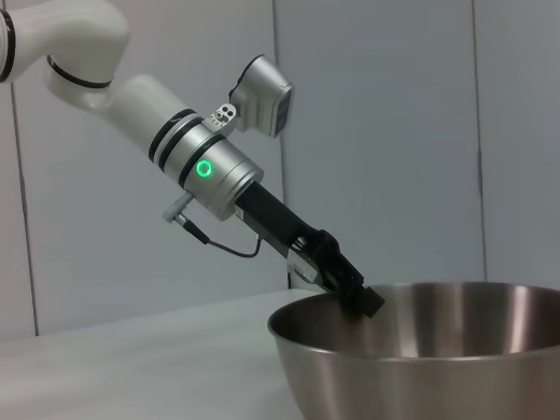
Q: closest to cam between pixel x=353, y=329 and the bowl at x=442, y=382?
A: bowl at x=442, y=382
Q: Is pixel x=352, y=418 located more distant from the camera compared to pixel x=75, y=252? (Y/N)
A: N.
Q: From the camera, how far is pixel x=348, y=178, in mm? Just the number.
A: 938
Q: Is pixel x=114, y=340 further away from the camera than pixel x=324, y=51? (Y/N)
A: N.
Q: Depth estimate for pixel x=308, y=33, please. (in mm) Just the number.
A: 980
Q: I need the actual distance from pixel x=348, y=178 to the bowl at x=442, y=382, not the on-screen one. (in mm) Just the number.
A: 600
